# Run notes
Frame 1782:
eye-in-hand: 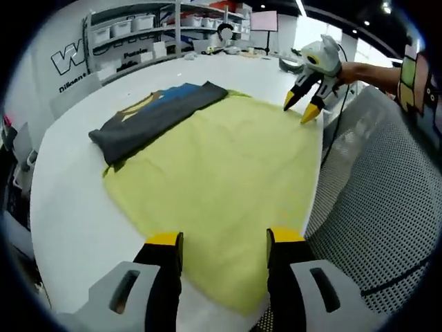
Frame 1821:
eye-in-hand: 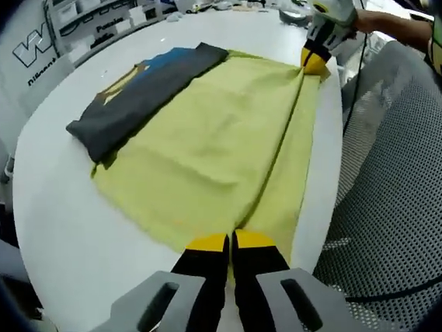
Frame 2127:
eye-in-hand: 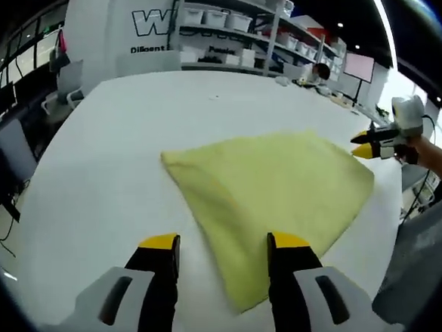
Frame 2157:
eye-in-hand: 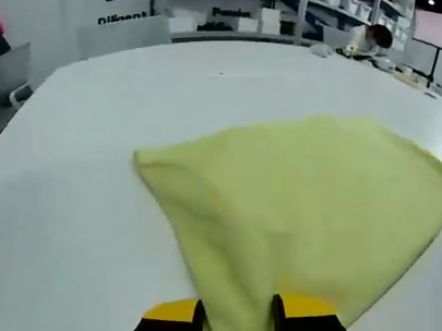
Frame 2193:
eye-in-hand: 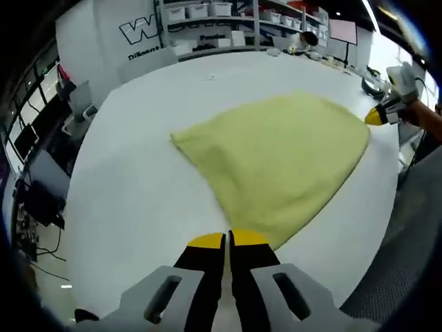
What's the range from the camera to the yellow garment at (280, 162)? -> It's roughly 177 mm from the lens.
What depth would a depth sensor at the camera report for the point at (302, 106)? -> About 272 mm from the camera.
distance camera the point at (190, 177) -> Around 177 mm.
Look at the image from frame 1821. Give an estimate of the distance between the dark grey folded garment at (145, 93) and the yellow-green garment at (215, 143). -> 166 mm or so.
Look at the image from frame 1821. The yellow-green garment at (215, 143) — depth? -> Depth: 170 mm.
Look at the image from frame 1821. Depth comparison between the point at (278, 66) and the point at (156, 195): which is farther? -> The point at (278, 66) lies farther out.
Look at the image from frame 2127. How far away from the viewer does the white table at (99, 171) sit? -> It's about 178 mm away.
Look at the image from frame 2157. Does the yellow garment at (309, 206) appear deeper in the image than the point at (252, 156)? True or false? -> false
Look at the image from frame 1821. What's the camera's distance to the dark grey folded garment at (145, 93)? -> 232 mm.
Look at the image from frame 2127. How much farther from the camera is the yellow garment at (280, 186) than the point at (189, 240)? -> 66 mm.
